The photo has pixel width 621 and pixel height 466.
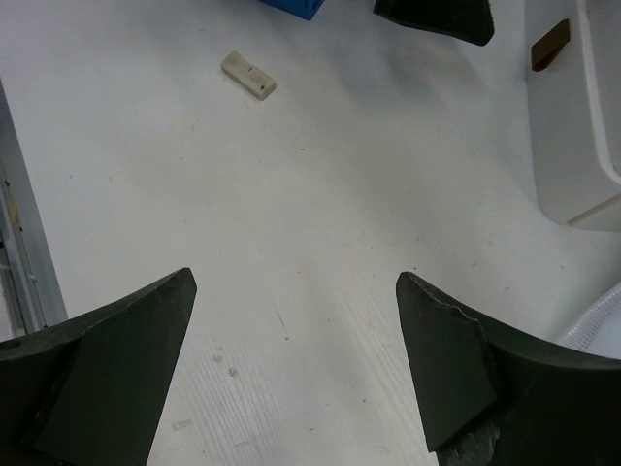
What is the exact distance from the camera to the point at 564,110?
0.289m

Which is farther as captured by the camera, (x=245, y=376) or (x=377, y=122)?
(x=377, y=122)

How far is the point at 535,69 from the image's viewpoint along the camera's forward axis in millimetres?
324

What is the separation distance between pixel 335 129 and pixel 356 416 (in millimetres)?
237

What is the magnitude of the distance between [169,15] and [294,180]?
0.232 m

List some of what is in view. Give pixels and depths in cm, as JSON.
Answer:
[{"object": "small beige block", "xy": [248, 76], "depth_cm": 35.1}]

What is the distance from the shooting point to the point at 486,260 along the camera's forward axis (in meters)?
0.302

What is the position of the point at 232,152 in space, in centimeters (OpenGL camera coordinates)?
(-7.0, 7.7, -34.1)

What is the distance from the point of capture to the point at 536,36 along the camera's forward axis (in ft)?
1.119

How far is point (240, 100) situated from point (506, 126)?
0.799 feet

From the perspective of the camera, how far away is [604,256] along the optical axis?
11.71 inches

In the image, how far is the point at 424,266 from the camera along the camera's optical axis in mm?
303

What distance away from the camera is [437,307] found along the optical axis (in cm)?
10.7

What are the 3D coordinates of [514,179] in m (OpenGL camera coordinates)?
(0.173, 0.051, -0.321)

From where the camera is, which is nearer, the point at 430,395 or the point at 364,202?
the point at 430,395

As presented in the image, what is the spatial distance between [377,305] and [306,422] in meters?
0.101

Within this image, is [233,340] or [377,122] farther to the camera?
[377,122]

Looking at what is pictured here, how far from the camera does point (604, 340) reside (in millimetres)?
274
